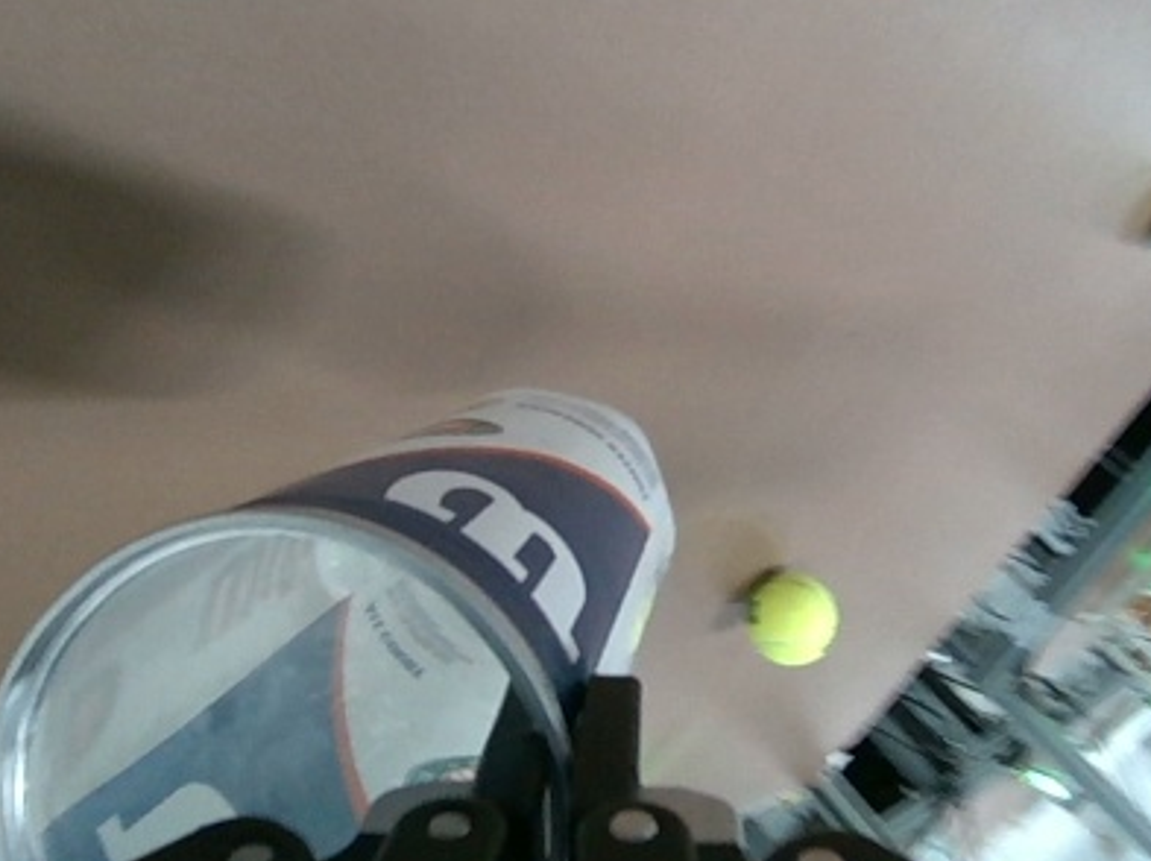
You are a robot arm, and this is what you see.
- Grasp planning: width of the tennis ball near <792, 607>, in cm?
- roughly 6.7 cm
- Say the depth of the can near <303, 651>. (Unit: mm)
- Maybe 192 mm.
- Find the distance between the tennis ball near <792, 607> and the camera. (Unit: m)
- 0.826 m or so.
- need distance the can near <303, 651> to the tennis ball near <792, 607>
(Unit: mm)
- Approximately 670 mm.
